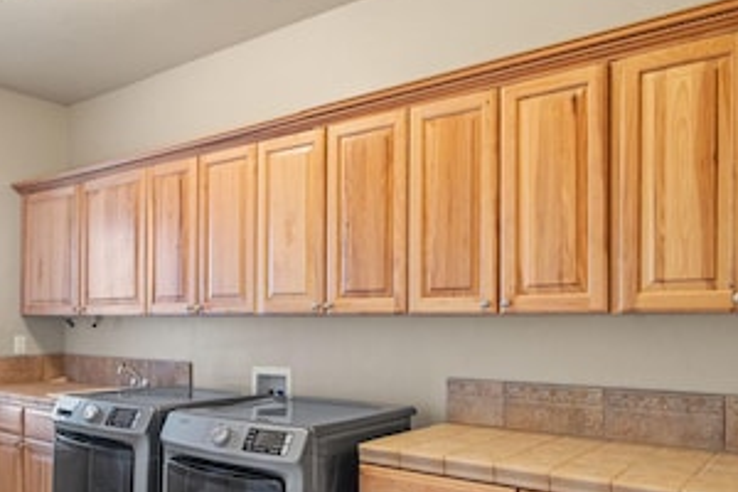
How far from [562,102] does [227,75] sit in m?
2.07

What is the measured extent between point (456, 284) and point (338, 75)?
134 centimetres

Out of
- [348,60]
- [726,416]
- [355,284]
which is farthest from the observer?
[348,60]

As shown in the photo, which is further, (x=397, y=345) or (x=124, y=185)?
(x=124, y=185)

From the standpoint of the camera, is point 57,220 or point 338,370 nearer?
point 338,370

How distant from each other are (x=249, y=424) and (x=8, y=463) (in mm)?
2130

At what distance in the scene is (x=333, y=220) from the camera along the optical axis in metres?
2.78

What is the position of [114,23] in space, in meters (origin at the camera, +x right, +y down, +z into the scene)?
(-1.29, -1.10, 3.43)

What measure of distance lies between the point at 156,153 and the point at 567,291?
2.24m

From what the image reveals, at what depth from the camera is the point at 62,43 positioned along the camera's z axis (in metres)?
3.64

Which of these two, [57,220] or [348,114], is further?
[57,220]

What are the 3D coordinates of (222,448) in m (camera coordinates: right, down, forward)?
(-0.53, 0.72, 2.27)

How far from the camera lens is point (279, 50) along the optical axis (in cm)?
353

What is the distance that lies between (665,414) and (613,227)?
0.66 m

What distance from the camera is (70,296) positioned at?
3898 mm

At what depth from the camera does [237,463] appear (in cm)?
223

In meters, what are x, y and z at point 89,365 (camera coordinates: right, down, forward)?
(-1.86, 0.79, 4.21)

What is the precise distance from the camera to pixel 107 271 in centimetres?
370

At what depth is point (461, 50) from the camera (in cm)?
292

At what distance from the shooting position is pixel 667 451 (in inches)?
84.9

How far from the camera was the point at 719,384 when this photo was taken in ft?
7.26

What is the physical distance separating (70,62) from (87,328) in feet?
5.45

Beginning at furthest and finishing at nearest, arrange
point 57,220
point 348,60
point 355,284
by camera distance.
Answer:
1. point 57,220
2. point 348,60
3. point 355,284
